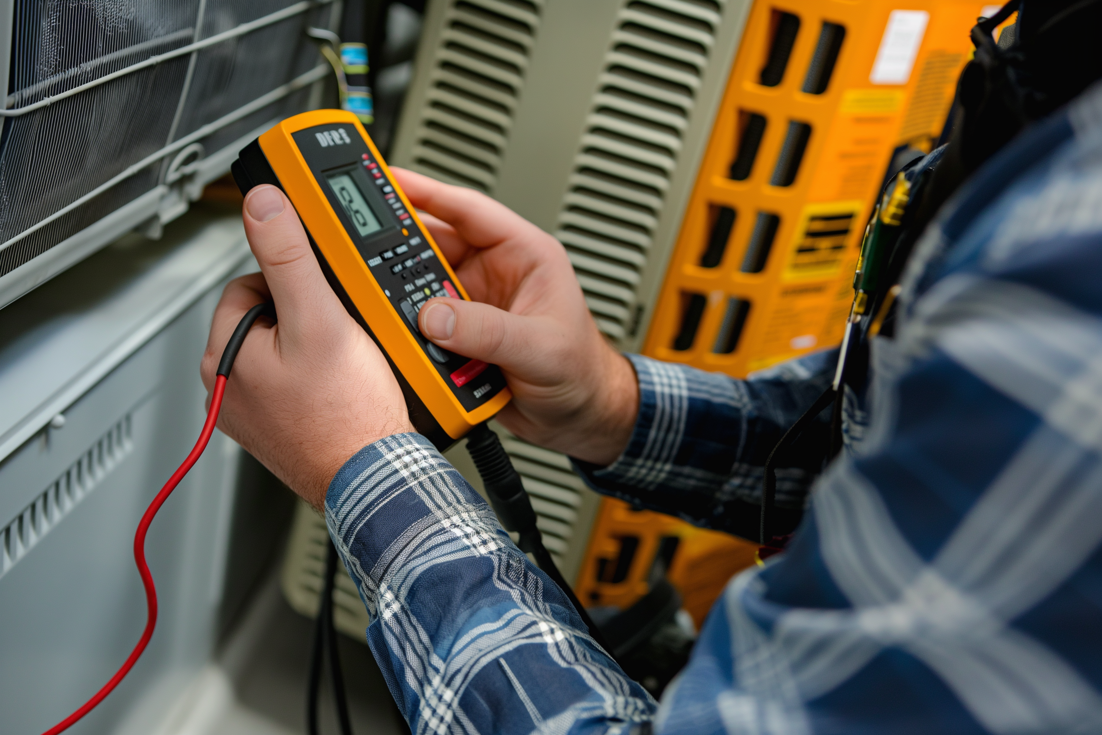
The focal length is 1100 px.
The distance from the camera to the yellow multimeter @ 377,262 is 0.515 m.
From the camera's viewpoint, the closer of the point at 793,151 and the point at 295,332 is the point at 295,332.
The distance from the camera to the point at 961,463 is 0.312 m.
Relative to the camera, the point at 1078,119 sits at a depth of 0.310 m.
The actual distance between the point at 295,332 and the yellow multimeter @ 377,262 is close to 0.060 m.
The point at 961,463 lies at a distance from the point at 793,151 of about 0.389 m.
